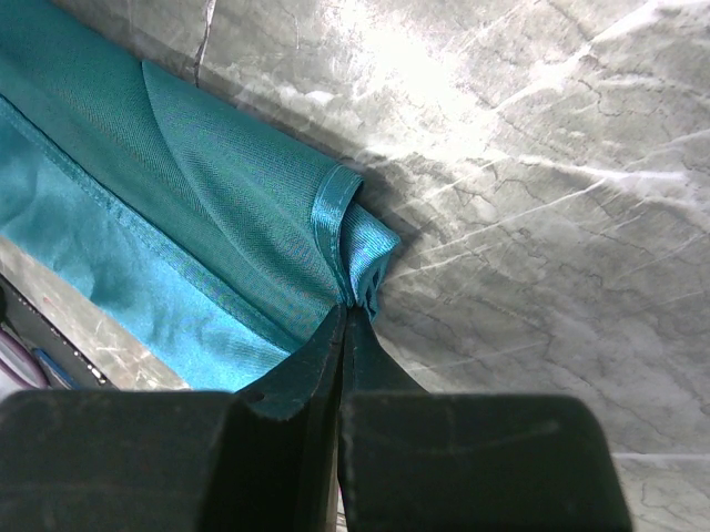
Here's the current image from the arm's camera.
Guess how far the spot at pixel x=423, y=344 is from the lens. Measure in inches. A rough figure will do. Format: JSON
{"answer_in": 6}

The spot at pixel x=549, y=26 vs the spot at pixel x=444, y=170, which is nearer the lens? Format: JSON
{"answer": "spot at pixel x=549, y=26"}

Range to the spot at pixel x=544, y=228, in inches? A rough figure will do. Format: JSON
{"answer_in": 4}

Please tell me the depth of the spot at pixel x=632, y=438 as seen from the camera. Measure in inches. A rough figure will do. Format: JSON
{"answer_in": 5}

How much distance separates the camera from the spot at pixel x=155, y=366, in inches? A rough figure will do. Format: JSON
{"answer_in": 11}

Say the depth of the spot at pixel x=286, y=71. Measure in inches. A rough figure will do. Format: JSON
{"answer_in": 5}

